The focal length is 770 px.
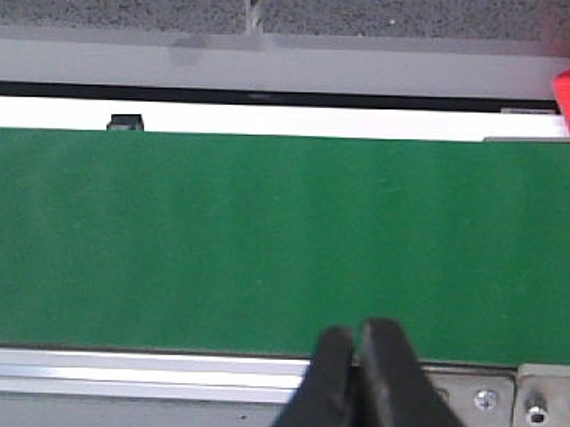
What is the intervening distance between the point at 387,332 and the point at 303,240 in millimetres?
197

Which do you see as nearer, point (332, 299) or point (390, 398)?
point (390, 398)

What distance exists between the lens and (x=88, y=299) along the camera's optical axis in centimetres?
28.5

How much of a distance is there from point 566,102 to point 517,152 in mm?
151

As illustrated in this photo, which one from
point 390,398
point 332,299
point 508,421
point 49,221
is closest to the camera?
point 390,398

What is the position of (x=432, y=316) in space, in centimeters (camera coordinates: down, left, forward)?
(3.6, -5.1, 26.4)

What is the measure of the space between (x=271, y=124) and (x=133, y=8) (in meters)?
0.121

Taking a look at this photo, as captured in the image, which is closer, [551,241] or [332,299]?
[332,299]

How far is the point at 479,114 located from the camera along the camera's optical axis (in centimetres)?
53.7

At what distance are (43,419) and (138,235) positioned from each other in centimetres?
7.5

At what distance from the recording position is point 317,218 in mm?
319

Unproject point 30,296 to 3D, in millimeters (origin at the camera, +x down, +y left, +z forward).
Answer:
(29, 90, 288)

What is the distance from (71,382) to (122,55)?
35.0 centimetres

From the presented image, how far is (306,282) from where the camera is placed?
28.5 centimetres

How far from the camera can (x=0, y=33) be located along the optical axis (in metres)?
0.576

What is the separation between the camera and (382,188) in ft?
1.096

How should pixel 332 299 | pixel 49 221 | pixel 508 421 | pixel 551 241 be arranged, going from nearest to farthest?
1. pixel 508 421
2. pixel 332 299
3. pixel 551 241
4. pixel 49 221

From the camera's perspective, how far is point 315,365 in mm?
100

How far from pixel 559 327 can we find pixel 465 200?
82 mm

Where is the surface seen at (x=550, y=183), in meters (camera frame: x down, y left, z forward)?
(-0.013, -0.116, 0.330)

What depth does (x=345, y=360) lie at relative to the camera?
0.327 ft

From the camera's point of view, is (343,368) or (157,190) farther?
(157,190)

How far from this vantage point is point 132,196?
1.116 ft
